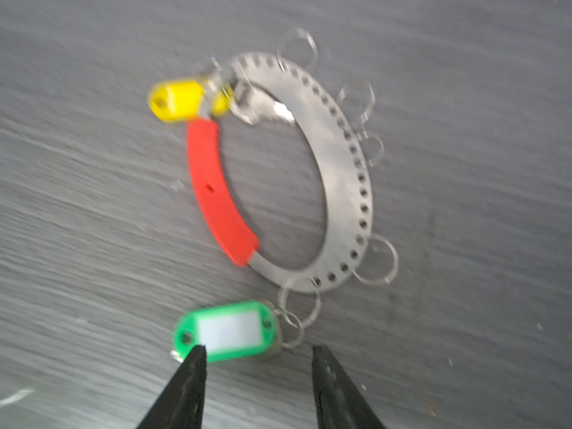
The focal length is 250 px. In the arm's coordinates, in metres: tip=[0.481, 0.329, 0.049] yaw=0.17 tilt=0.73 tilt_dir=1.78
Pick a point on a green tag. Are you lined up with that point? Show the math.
Green tag: pixel (236, 330)
Going straight down, the gripper lands at: (261, 341)
Offset right in the image ≈ -0.011 m
Offset up in the image ≈ 0.005 m
Image right, in the arm's axes = (cos(yaw), sin(yaw)) = (cos(0.17), sin(0.17)) = (0.986, 0.169)
Image up, in the arm's axes = (-sin(yaw), cos(yaw)) = (-0.169, 0.986)
Move = offset right * image right + offset up * image up = -0.011 * (0.986, 0.169) + 0.005 * (-0.169, 0.986) = (-0.012, 0.003) m
Goal = tip + move = (0.481, 0.329) + (-0.012, 0.003) = (0.469, 0.332) m
Distance to move = sqrt((-0.012)^2 + 0.003^2) = 0.012 m
Lined up (within 0.02 m)? 0.012 < 0.02, so yes
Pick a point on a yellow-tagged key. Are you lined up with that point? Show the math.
Yellow-tagged key: pixel (174, 96)
Going straight down, the gripper lands at: (261, 341)
Offset right in the image ≈ -0.048 m
Offset up in the image ≈ 0.122 m
Image right, in the arm's axes = (cos(yaw), sin(yaw)) = (cos(0.17), sin(0.17)) = (0.986, 0.169)
Image up, in the arm's axes = (-sin(yaw), cos(yaw)) = (-0.169, 0.986)
Move = offset right * image right + offset up * image up = -0.048 * (0.986, 0.169) + 0.122 * (-0.169, 0.986) = (-0.068, 0.112) m
Goal = tip + move = (0.481, 0.329) + (-0.068, 0.112) = (0.413, 0.441) m
Distance to move = sqrt((-0.068)^2 + 0.112^2) = 0.131 m
Lined up (within 0.02 m)? 0.131 >= 0.02, so no
